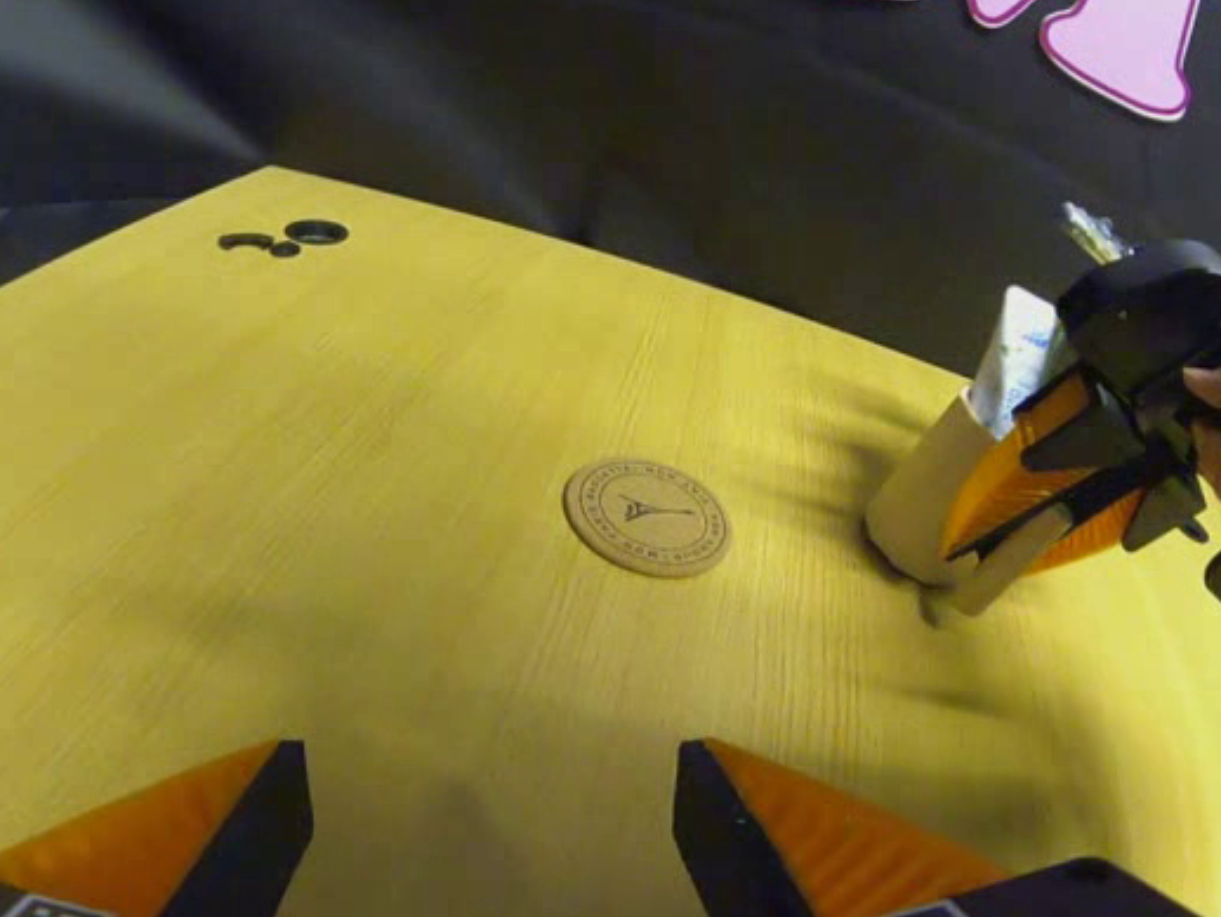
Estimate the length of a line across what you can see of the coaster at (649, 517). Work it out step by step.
Physical size ≈ 9.1 cm
Edge pixels: (563, 490), (728, 545)
Apparent size = √((728 - 563)² + (545 - 490)²) = 174 px
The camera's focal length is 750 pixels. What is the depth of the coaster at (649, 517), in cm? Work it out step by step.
Distance = focal length × physical size / apparent size = 750 × 9.1 / 174 = 39.2 cm
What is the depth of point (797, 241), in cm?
59.8
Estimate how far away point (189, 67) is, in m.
0.597
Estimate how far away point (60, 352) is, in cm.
39.4
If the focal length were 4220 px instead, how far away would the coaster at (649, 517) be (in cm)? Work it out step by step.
Distance = focal length × physical size / apparent size = 4220 × 9.1 / 174 = 220.7 cm
